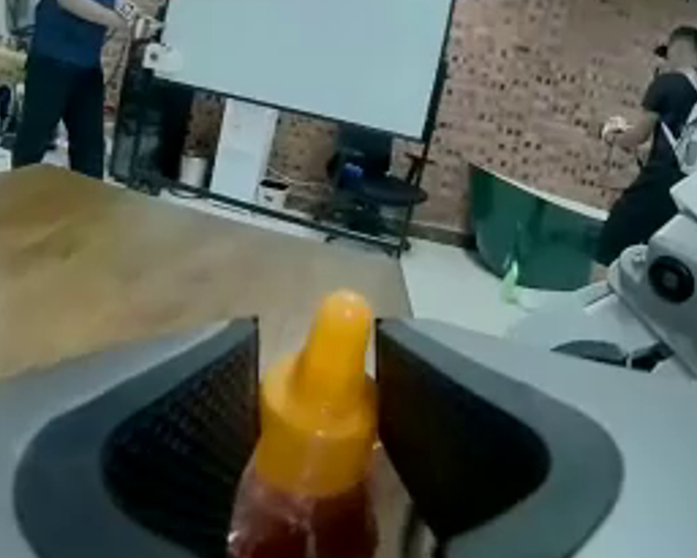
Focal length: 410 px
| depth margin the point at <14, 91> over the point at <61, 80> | 4.0 feet |
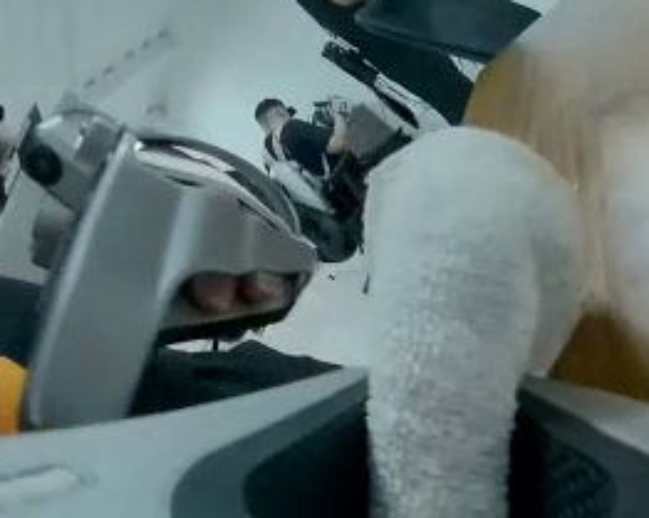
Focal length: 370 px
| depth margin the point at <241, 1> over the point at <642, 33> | 8.8 feet |
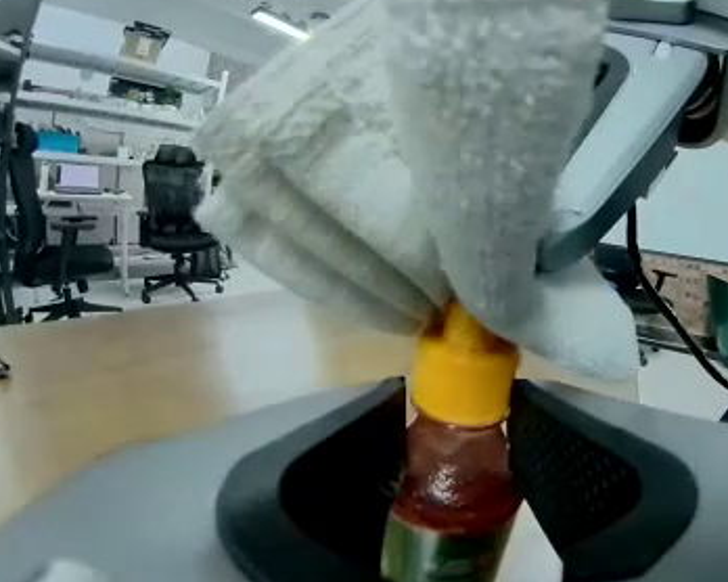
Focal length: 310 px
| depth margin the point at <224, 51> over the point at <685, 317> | 4.1 feet |
